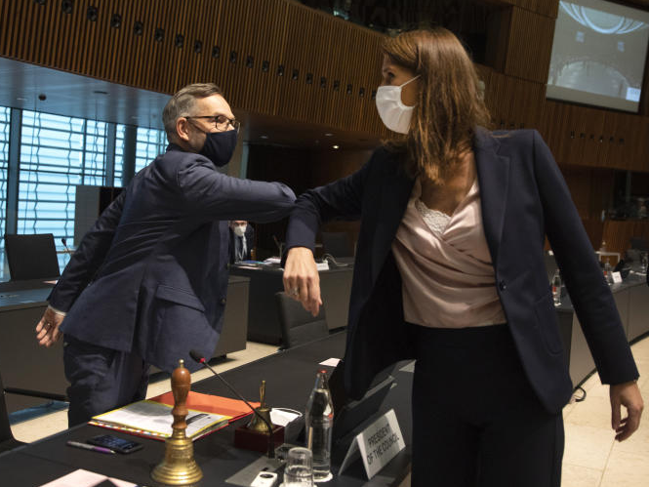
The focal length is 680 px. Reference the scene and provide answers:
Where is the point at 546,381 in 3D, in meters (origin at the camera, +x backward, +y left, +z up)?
(-1.24, -0.41, -0.26)

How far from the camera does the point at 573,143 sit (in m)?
13.6

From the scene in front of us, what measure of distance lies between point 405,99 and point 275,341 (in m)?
5.44

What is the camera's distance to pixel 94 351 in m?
1.94

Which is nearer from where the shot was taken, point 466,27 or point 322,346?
point 322,346

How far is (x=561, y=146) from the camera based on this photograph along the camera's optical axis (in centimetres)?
1344

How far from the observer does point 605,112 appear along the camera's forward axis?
1383cm

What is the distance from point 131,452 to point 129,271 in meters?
0.51

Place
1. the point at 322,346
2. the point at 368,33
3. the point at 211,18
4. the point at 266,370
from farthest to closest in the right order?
the point at 368,33 > the point at 211,18 > the point at 322,346 > the point at 266,370

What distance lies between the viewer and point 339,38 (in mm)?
9322

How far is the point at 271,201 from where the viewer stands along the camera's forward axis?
172 centimetres

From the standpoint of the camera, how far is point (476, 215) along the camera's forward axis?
4.29 feet

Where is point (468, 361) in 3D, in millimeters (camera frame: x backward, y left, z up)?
(-1288, -278, -227)

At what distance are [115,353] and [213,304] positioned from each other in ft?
1.04

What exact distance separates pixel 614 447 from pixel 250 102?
18.9 ft

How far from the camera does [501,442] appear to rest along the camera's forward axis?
1261 millimetres

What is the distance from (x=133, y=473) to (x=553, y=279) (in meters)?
4.69

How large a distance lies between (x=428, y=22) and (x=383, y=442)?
3.21 ft

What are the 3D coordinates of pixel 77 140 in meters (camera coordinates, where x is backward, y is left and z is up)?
(-10.52, 3.74, 1.57)

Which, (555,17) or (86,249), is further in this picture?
(555,17)

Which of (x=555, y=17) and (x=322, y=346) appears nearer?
(x=322, y=346)

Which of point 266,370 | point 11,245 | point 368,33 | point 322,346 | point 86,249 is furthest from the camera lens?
point 368,33

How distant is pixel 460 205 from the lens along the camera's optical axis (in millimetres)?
1337
